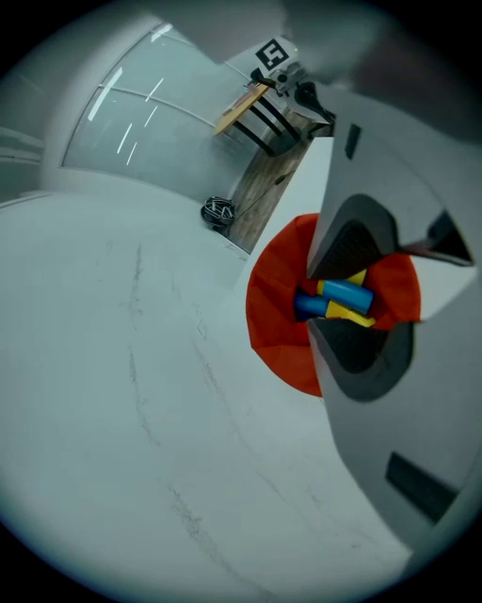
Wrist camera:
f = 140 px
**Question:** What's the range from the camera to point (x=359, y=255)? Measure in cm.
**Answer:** 7.5 cm

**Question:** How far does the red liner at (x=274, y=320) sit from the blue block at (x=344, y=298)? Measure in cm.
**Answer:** 9.2 cm

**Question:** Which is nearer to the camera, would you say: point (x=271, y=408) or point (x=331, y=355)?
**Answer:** Point (x=331, y=355)

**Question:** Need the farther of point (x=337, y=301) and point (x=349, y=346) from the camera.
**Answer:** Point (x=337, y=301)

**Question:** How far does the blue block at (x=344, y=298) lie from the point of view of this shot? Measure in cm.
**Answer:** 15.0 cm

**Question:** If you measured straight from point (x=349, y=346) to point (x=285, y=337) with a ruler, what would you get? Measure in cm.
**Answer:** 10.3 cm

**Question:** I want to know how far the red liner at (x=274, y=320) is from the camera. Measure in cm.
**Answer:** 18.2 cm

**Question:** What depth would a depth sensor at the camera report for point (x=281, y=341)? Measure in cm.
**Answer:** 16.8 cm

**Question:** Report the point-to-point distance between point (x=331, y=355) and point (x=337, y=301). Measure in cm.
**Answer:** 11.6 cm

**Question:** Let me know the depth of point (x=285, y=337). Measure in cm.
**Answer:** 17.6 cm

